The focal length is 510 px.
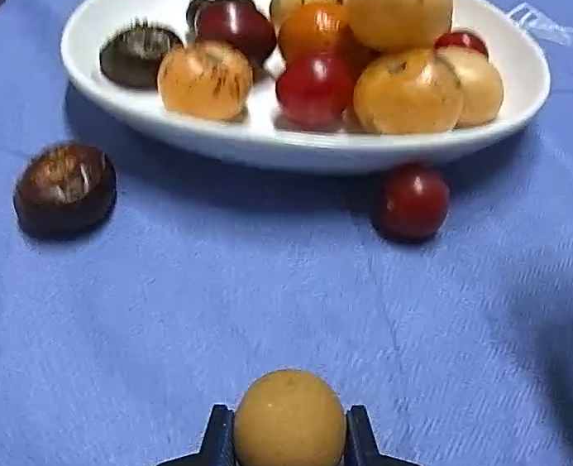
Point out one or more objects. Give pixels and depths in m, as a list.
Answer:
- small yellow fruit [289, 429]: 0.103 m

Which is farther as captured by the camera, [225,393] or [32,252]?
[32,252]

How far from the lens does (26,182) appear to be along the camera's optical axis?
177 millimetres

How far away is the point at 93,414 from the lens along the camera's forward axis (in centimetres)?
13.6

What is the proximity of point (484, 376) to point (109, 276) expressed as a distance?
0.132 metres

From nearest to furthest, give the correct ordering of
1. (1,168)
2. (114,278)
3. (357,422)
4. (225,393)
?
(357,422), (225,393), (114,278), (1,168)

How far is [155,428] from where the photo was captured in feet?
0.442

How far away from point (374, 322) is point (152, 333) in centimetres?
7.2

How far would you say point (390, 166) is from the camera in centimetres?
18.6

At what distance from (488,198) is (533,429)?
0.348 ft

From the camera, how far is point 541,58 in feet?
0.787

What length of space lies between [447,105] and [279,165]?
0.070 m

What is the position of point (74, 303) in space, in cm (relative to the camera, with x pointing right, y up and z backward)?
(-7.3, -2.3, -16.3)

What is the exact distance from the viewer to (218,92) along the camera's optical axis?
0.642 ft

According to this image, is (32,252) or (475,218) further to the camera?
(475,218)

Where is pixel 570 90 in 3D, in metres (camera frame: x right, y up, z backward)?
(0.187, 0.100, -0.293)

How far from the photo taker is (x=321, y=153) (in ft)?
0.562

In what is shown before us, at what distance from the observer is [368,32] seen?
0.648 ft
